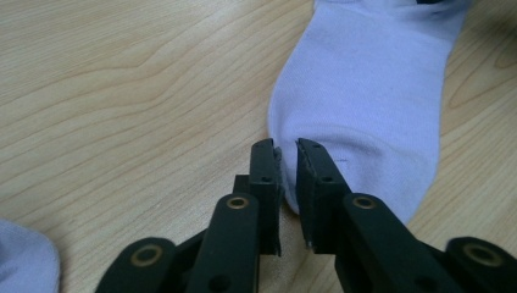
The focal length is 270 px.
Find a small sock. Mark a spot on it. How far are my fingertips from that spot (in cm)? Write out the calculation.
Where the fingertips would meet: at (281, 164), depth ~ 11.4 cm
Small sock: at (356, 99), depth ~ 12.1 cm
Forward = object depth - fingertip depth = 12.1 - 11.4 = 0.7 cm
Right of the fingertips ~ 3.5 cm
Down from the fingertips ~ -2.9 cm
Distance = sqrt(forward**2 + right**2 + down**2) = sqrt(0.7**2 + 3.5**2 + (-2.9)**2) = 4.6 cm
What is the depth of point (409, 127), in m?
0.11
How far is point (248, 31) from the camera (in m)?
0.16
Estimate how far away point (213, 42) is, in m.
0.15
